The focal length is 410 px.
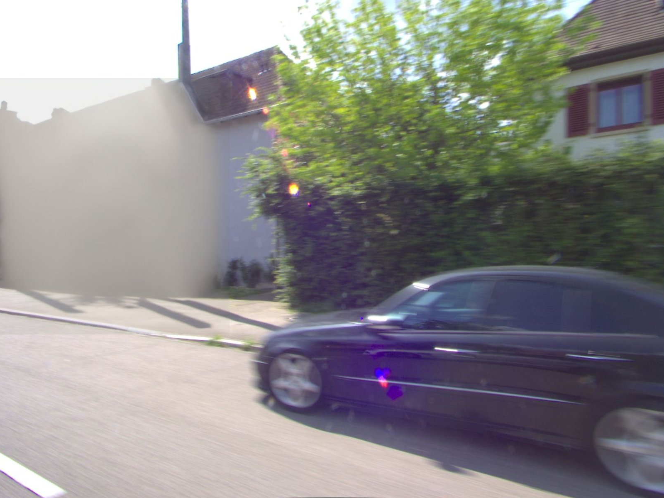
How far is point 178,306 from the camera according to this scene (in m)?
12.0

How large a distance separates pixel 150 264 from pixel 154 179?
19.6ft

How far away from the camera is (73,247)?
2366 cm

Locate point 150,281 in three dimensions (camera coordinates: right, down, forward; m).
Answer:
(-7.23, 1.25, 16.18)

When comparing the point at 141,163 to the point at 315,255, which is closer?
the point at 315,255

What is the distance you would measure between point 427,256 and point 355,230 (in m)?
1.83

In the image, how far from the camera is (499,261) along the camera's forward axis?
8.33 meters

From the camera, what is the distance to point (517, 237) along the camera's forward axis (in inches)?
330

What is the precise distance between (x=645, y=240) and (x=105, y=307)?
1290cm

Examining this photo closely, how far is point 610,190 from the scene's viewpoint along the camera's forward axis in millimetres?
7594

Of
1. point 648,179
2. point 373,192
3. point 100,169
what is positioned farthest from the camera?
point 100,169

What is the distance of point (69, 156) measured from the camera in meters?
22.8

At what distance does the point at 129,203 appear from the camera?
70.1 feet

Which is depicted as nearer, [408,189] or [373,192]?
[408,189]

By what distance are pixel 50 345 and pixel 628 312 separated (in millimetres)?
8315

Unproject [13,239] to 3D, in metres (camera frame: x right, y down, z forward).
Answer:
(-23.17, -0.65, 29.60)

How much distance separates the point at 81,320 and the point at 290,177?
20.5 feet

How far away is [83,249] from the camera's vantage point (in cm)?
2314

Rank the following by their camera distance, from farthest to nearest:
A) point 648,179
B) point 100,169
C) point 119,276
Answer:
point 100,169
point 119,276
point 648,179

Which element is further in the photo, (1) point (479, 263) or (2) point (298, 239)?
(2) point (298, 239)

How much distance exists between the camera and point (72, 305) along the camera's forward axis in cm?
1228

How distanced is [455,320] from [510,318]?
5.93 ft

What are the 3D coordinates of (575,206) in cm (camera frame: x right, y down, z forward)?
(482, -80, 808)
